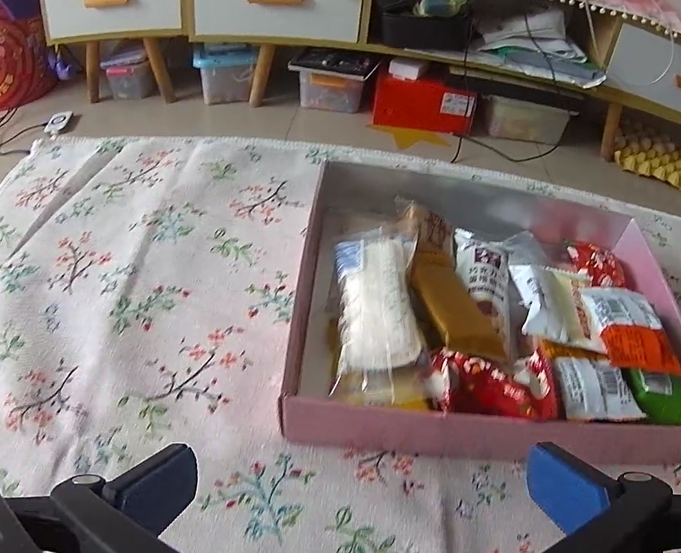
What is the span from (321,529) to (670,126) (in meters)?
1.238

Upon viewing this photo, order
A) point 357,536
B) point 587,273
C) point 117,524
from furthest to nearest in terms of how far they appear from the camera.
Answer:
1. point 587,273
2. point 357,536
3. point 117,524

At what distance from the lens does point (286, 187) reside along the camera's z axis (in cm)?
33.7

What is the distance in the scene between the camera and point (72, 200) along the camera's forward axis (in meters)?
0.317

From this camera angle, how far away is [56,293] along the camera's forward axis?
0.260 meters

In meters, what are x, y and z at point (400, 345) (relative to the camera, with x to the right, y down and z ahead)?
(0.024, 0.027, 0.201)

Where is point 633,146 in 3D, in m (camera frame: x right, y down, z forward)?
(0.632, -0.299, 0.963)

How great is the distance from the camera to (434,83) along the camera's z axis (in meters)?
0.888

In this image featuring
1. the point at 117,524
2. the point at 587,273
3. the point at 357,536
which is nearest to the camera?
the point at 117,524

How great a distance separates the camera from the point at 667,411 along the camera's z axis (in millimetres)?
199

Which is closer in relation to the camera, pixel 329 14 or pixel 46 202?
pixel 46 202

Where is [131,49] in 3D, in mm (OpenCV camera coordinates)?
(-435, -482, 931)

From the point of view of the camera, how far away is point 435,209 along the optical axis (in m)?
0.311

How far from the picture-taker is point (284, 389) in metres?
0.188

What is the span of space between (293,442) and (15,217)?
0.251 meters

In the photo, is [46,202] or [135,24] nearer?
[46,202]

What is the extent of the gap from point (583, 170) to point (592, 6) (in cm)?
34.0

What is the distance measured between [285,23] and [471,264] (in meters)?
0.739

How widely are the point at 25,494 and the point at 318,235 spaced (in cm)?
20.0

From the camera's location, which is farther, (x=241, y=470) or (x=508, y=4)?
(x=508, y=4)

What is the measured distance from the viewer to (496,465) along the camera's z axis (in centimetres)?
21.0

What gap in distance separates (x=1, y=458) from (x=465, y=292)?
23.8 centimetres

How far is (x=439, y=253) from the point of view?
0.897ft
